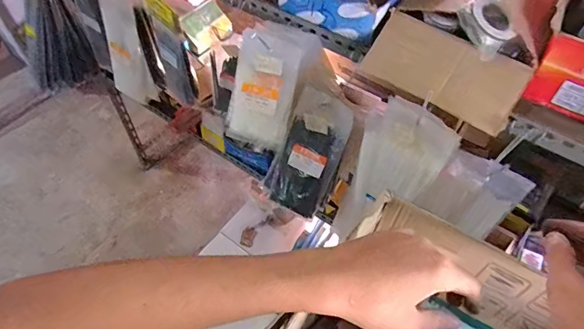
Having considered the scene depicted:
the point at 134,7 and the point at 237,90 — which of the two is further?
the point at 134,7

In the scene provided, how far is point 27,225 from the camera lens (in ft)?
5.49

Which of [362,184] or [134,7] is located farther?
[134,7]

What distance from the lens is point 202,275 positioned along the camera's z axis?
12.23 inches

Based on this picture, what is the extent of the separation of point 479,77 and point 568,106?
12.9 centimetres

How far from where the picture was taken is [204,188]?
5.602 ft

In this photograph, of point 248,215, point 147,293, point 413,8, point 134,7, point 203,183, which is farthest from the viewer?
point 203,183

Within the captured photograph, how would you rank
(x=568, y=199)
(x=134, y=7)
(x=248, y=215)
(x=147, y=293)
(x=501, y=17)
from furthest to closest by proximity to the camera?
(x=248, y=215), (x=568, y=199), (x=134, y=7), (x=501, y=17), (x=147, y=293)

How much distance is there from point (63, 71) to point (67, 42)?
0.329 ft

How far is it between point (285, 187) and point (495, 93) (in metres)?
0.36

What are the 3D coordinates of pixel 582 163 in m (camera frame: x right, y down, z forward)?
(0.377, -0.002, 0.523)

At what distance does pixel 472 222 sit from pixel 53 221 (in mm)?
1694

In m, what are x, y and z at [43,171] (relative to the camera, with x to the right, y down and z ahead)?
(-1.059, 0.029, 1.717)

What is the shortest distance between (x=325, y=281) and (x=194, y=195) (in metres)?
1.45

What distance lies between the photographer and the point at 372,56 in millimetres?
592

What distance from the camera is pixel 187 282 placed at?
1.004 ft

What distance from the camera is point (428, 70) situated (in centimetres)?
58.0

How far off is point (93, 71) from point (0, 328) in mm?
1101

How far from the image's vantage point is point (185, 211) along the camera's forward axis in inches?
66.28

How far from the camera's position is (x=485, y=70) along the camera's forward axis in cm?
53.3

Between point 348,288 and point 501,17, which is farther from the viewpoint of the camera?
point 501,17

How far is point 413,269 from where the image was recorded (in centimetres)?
32.2

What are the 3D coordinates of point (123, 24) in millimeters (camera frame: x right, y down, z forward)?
(-369, -305, 882)
